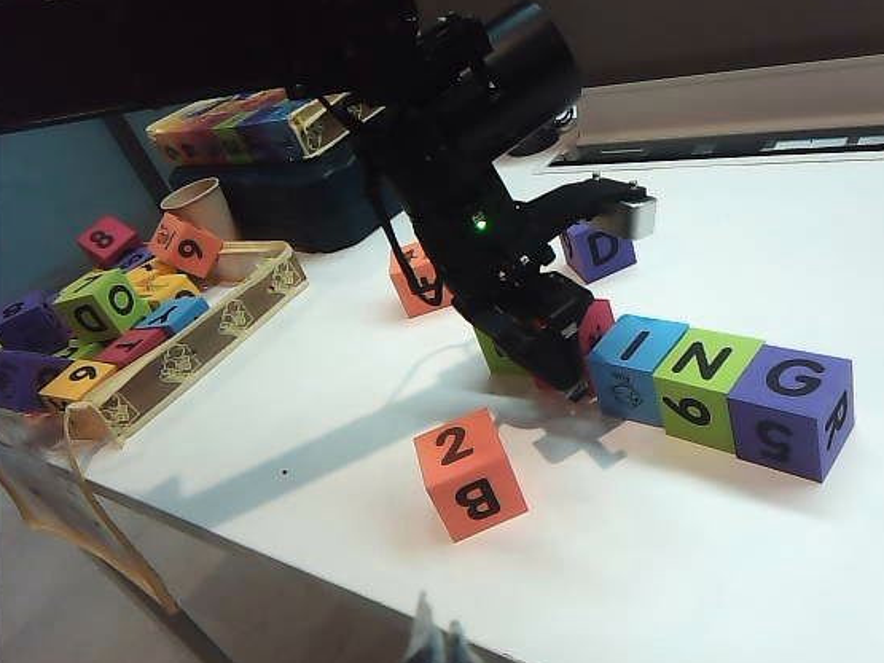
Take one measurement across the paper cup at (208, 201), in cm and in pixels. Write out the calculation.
Real size ≈ 6.1 cm
Edge pixels: (197, 225), (219, 180)
Size in pixels = √((219 - 197)² + (225 - 180)²) = 50 px
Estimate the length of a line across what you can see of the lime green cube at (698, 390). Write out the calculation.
Real size ≈ 6.8 cm
Edge pixels: (686, 438), (715, 332)
Size in pixels = √((715 - 686)² + (438 - 332)²) = 110 px
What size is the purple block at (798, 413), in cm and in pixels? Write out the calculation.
Real size ≈ 7.3 cm
Edge pixels: (729, 401), (852, 423)
Size in pixels = √((852 - 729)² + (423 - 401)²) = 125 px
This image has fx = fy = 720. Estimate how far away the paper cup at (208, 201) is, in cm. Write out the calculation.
Depth = focal length · real size / size in pixels = 720 · 6.1 / 50 = 87.8 cm
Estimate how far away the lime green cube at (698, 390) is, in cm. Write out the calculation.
Depth = focal length · real size / size in pixels = 720 · 6.8 / 110 = 44.5 cm
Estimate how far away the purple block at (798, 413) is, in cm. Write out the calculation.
Depth = focal length · real size / size in pixels = 720 · 7.3 / 125 = 42.0 cm
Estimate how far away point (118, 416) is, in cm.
65.2
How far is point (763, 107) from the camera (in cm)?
78.3
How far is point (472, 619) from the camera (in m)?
0.40
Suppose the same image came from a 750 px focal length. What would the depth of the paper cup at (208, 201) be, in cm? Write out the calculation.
Depth = focal length · real size / size in pixels = 750 · 6.1 / 50 = 91.5 cm
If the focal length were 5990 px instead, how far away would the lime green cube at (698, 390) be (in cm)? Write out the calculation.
Depth = focal length · real size / size in pixels = 5990 · 6.8 / 110 = 370.3 cm
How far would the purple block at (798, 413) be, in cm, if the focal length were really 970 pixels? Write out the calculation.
Depth = focal length · real size / size in pixels = 970 · 7.3 / 125 = 56.6 cm
